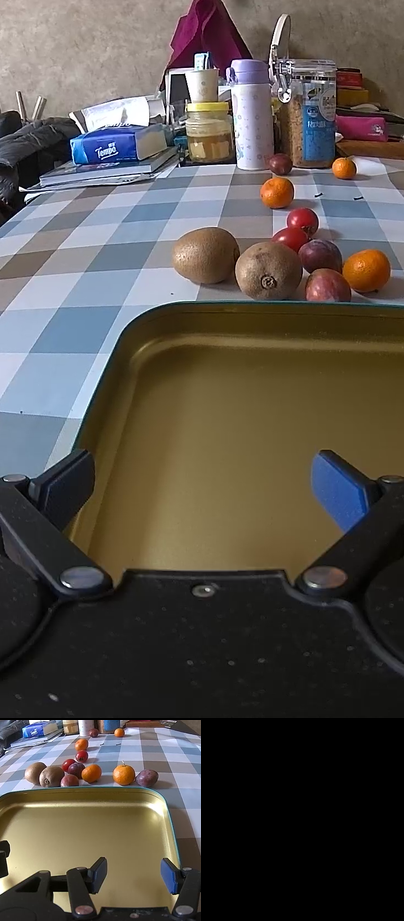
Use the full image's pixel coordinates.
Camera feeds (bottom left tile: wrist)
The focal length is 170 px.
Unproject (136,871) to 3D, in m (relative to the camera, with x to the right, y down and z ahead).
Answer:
(0.041, 0.059, 0.188)

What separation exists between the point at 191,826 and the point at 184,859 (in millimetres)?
61

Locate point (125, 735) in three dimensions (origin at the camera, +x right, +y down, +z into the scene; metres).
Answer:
(0.084, -0.321, 0.587)

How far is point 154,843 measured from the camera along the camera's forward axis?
214 mm

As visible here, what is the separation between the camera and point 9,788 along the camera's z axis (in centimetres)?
39.2

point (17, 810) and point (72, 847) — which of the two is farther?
point (17, 810)

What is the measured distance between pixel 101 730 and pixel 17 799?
47.6cm

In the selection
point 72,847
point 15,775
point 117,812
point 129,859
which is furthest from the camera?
point 15,775

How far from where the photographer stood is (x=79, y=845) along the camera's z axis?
9.04 inches

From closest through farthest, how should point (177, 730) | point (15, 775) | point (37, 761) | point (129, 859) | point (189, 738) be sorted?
point (129, 859) → point (15, 775) → point (37, 761) → point (189, 738) → point (177, 730)

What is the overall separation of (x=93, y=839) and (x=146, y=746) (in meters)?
0.38

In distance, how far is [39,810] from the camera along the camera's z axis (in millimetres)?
294

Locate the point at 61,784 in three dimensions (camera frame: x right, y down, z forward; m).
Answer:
(-0.074, -0.067, 0.312)

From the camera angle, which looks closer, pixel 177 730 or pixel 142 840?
pixel 142 840

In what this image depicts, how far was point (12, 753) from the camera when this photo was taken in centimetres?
63.6

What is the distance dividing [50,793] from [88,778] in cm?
8.5

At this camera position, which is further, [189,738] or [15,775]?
[189,738]

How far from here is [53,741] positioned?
25.77 inches

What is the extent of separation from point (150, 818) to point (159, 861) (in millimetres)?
75

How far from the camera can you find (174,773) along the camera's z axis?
0.34m

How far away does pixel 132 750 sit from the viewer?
0.46 m

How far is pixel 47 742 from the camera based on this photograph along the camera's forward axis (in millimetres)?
652

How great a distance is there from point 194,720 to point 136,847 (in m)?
1.79
